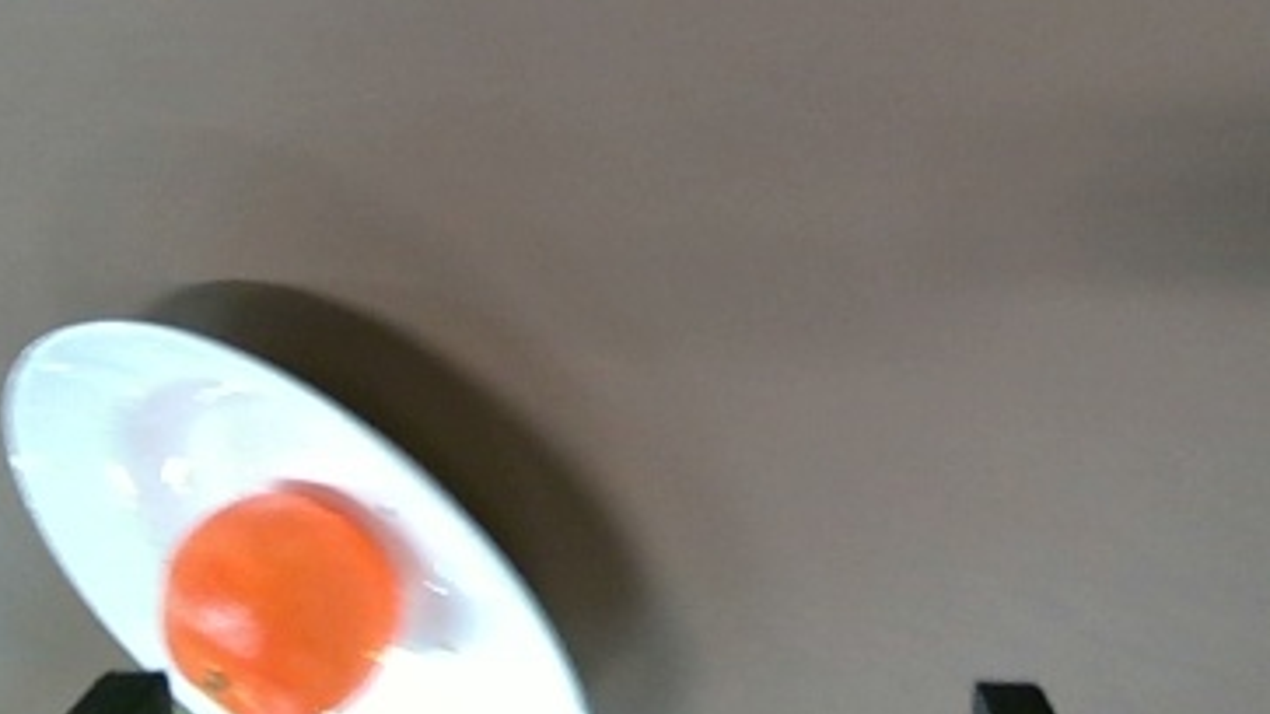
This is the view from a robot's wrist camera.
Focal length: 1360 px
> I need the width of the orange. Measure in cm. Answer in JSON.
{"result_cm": 6.8}
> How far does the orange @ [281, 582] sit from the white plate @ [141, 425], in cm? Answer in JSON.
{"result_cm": 8.0}
